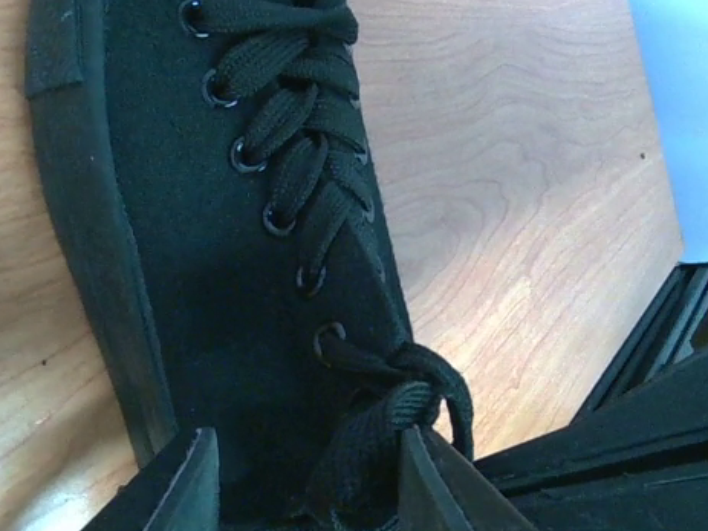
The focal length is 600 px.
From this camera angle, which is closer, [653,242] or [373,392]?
[373,392]

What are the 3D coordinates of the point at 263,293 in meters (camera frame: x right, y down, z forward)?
(-0.021, 0.006, 0.137)

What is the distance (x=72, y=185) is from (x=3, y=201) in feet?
0.06

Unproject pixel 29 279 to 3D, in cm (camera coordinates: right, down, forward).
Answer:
(-7.6, 0.3, 13.4)

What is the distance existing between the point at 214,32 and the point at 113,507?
10.3cm

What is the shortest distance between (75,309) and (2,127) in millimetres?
46

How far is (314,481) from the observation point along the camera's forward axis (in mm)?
108

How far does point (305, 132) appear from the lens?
0.14 meters

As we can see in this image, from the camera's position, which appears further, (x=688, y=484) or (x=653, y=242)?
(x=653, y=242)

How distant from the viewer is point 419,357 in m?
0.12

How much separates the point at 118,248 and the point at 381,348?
2.40 inches

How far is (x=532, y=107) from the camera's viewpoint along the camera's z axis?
368 mm

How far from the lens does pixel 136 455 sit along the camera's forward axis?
0.15 meters

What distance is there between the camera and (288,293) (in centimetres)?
13.9

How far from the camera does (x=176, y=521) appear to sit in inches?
2.61

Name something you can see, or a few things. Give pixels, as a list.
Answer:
- knotted laces (392, 409)

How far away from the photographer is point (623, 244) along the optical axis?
466mm

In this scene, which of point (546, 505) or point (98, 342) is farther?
point (98, 342)
